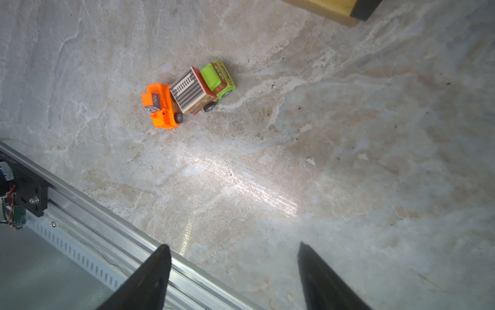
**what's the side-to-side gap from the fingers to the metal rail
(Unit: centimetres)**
left by 20.6 centimetres

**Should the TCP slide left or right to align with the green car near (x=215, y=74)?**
left

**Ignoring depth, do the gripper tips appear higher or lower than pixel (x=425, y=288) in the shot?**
higher

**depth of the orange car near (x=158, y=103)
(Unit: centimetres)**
~17.6 centimetres

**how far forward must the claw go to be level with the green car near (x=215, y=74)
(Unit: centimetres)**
~10.3 centimetres

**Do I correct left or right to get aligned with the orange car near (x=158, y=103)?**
left

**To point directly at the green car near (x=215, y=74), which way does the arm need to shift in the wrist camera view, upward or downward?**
up

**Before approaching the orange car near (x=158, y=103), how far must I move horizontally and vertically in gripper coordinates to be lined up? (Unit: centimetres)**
left by 7.4 centimetres, up by 5.1 centimetres

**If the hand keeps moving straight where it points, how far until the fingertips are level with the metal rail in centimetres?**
~13.6 centimetres

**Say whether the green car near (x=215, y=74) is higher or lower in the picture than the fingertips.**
higher

